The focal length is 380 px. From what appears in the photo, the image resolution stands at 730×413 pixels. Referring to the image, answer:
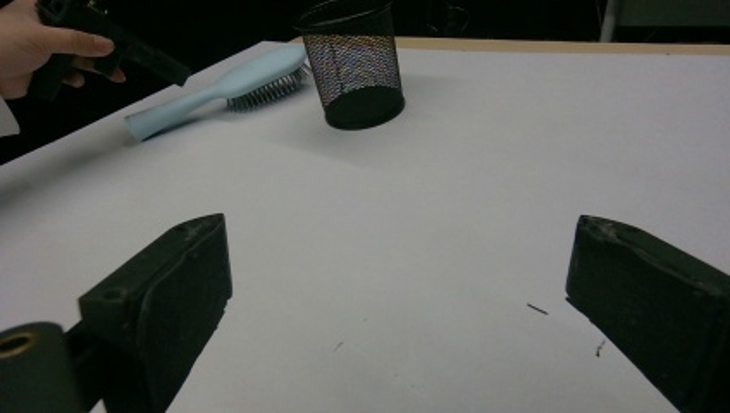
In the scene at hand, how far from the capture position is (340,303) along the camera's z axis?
0.21 m

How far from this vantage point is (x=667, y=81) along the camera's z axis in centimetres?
31.2

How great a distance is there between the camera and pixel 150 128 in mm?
438

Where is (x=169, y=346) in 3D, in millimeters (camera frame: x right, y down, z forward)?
(-33, 24, 64)

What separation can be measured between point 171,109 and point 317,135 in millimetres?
203

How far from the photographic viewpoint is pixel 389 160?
0.31m

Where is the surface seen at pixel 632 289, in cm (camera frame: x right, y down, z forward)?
(5.5, 1.7, 7.6)

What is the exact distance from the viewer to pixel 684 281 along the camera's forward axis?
0.07 metres

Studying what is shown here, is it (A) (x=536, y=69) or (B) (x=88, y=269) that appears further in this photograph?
(A) (x=536, y=69)

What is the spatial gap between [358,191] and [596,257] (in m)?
0.21

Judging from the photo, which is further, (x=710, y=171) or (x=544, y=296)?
(x=710, y=171)

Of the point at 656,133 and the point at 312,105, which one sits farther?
the point at 312,105

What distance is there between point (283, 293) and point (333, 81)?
19.6 centimetres

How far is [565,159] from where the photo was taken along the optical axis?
263 millimetres

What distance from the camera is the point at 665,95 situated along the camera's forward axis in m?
0.30

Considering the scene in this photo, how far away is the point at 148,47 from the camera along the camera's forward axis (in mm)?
411

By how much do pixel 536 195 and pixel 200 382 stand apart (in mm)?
224

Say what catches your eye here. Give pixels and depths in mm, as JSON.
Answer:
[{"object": "pen cup", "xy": [353, 59], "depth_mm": 315}]
